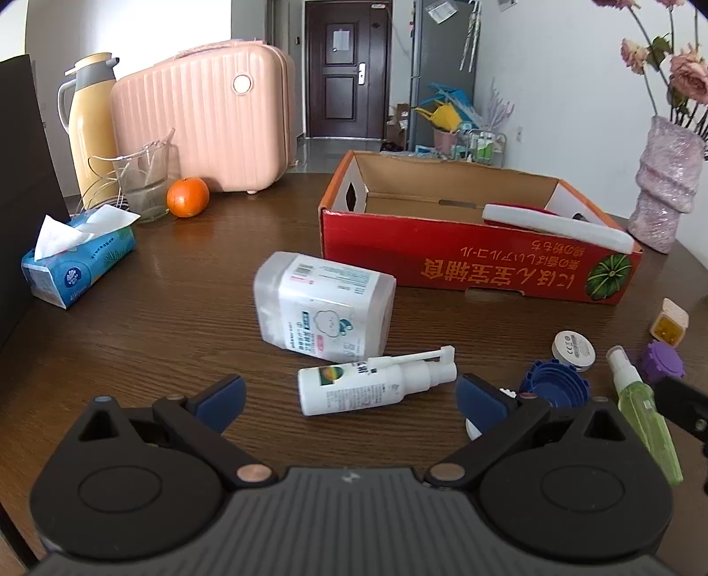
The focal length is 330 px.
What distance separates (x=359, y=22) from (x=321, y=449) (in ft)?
16.00

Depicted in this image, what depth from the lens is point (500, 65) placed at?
5.544 ft

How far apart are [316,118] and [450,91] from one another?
2620mm

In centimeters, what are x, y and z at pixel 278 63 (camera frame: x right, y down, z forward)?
(-10.5, -33.1, 38.0)

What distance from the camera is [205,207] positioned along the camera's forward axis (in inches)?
17.20

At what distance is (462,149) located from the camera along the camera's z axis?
1.93m

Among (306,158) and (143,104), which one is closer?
(143,104)

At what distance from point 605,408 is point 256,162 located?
1.597ft

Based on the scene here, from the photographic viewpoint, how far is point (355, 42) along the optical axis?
350.3 cm

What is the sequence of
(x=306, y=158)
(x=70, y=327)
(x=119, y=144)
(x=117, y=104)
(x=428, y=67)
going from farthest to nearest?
(x=306, y=158) > (x=428, y=67) > (x=119, y=144) > (x=117, y=104) > (x=70, y=327)

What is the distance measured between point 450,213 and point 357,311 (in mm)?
312

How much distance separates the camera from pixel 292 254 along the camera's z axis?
21.6cm

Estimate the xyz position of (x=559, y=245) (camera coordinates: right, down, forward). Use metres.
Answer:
(0.182, -0.044, 0.248)

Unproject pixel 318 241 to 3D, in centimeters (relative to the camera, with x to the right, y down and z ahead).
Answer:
(-3.8, -6.1, 36.6)

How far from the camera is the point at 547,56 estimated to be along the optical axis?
41.88 inches

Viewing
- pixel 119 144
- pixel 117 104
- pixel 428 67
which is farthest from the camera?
pixel 428 67

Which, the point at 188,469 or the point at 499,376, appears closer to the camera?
the point at 188,469

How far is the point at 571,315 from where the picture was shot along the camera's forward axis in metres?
0.27

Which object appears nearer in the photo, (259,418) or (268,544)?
(268,544)

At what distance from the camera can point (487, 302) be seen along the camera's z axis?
284 mm

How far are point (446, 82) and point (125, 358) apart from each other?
3.05m

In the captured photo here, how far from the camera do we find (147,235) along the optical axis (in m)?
0.39

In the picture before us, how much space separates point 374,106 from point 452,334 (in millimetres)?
4644
